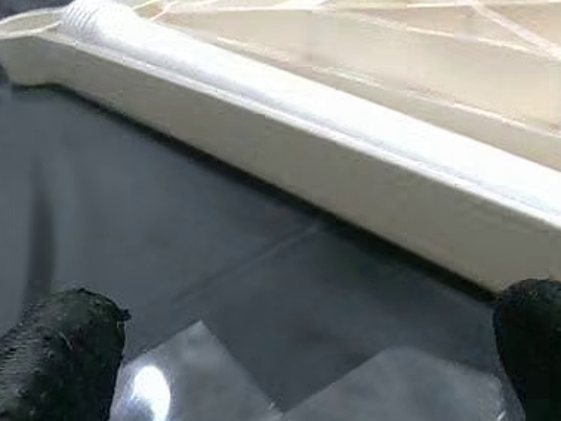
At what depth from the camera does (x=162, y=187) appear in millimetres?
285

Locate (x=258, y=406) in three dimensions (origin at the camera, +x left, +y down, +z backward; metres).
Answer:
(0.007, 0.059, -0.175)

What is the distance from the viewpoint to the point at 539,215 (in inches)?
7.06

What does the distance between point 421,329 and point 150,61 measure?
8.39 inches

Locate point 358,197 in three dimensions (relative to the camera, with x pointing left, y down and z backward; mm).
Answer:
(-30, -4, -231)

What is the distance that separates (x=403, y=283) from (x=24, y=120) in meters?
0.26

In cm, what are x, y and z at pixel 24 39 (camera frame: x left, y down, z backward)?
(16.5, -10.9, -39.2)

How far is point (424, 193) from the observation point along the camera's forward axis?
0.682 feet

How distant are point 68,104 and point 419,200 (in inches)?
10.05

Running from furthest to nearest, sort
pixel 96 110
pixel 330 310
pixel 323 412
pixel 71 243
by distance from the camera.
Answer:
1. pixel 96 110
2. pixel 71 243
3. pixel 330 310
4. pixel 323 412

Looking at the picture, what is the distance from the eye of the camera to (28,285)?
233mm

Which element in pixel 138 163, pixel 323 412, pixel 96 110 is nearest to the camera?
pixel 323 412

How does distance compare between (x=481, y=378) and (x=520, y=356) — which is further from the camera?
(x=481, y=378)

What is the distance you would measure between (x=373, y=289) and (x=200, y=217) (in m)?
0.09

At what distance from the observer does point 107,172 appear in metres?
0.30

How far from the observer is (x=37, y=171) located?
310mm

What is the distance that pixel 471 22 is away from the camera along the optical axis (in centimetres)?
35.6

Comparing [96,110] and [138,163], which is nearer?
[138,163]

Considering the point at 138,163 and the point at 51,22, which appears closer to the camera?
the point at 138,163

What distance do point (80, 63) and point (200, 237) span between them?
0.589ft

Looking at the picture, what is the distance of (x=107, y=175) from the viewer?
0.984 ft

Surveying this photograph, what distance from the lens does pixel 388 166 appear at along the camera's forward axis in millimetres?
215

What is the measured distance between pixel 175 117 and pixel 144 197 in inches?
2.06
